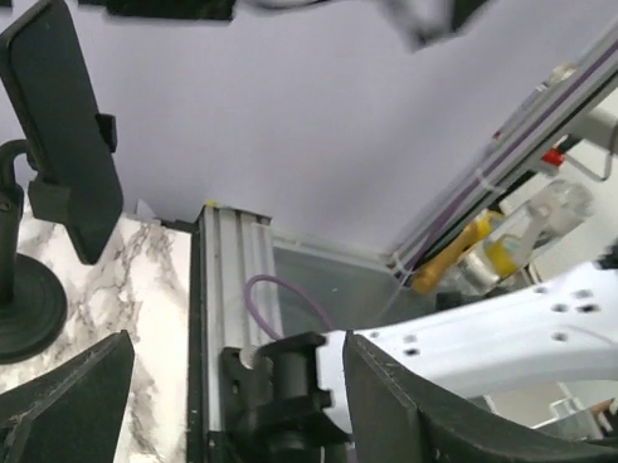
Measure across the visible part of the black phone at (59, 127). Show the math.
Actual span ≈ 14.5 cm
Opposite edges: (25, 13), (99, 258)
Span in the image = sqrt((99 - 25)^2 + (258 - 13)^2) = 256 px
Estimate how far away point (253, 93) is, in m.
0.508
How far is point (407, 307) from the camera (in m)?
0.680
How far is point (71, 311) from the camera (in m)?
0.469
